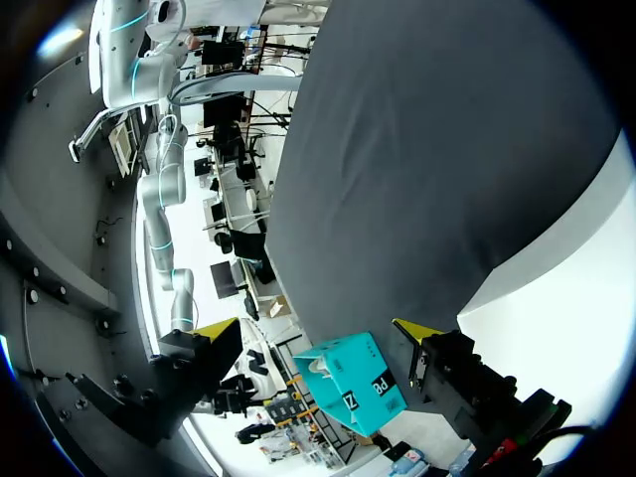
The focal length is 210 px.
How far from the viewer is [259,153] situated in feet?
11.22

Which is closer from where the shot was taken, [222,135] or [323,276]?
[323,276]

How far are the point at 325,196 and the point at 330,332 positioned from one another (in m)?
0.52

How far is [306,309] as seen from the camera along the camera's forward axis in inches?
37.14

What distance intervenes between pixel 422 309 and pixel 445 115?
348 mm

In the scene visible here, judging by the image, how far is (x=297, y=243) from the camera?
0.82m

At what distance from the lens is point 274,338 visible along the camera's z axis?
3118 millimetres

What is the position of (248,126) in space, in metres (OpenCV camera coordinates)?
(-0.451, -0.786, 1.202)

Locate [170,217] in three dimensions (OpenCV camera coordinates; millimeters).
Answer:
(-2920, -534, 3454)

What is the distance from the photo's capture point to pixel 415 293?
37.1cm

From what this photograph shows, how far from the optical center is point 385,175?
0.37 metres

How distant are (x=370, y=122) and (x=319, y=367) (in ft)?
2.51

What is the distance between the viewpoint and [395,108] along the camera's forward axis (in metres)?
0.29

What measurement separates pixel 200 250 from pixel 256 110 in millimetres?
2584

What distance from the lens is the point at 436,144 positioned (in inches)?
10.07

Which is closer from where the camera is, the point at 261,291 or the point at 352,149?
the point at 352,149
